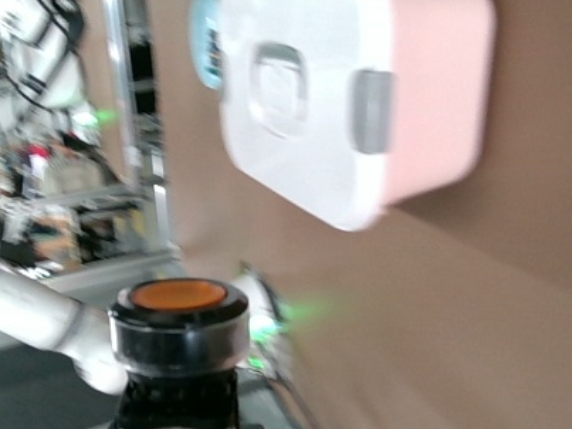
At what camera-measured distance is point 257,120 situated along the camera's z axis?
2.168 ft

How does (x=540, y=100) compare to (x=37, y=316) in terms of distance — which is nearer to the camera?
(x=540, y=100)

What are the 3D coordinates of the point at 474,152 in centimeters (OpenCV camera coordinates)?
(18.2, -5.9, 56.2)

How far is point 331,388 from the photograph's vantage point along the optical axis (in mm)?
954

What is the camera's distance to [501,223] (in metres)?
0.56

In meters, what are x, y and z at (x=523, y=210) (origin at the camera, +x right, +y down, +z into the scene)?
(0.218, -0.002, 0.535)

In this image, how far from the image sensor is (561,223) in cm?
50.0

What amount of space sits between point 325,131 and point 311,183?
0.216 ft

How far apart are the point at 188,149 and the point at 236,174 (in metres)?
0.33

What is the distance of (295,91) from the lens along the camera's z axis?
561 mm

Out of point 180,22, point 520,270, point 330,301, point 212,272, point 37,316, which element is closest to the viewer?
point 520,270

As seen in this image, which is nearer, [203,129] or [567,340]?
[567,340]

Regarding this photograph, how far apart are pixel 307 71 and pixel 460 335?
1.117 feet

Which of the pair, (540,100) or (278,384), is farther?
(278,384)

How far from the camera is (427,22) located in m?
0.47

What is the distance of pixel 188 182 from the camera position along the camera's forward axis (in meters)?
1.51

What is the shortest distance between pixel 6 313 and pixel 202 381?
37.69 inches

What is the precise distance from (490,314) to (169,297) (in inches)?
20.52

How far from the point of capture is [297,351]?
105.8 centimetres

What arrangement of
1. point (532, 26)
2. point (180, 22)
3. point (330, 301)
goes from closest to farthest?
point (532, 26)
point (330, 301)
point (180, 22)

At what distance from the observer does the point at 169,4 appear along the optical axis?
1350 millimetres

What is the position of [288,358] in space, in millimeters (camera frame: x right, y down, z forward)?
(5, 292, 1101)
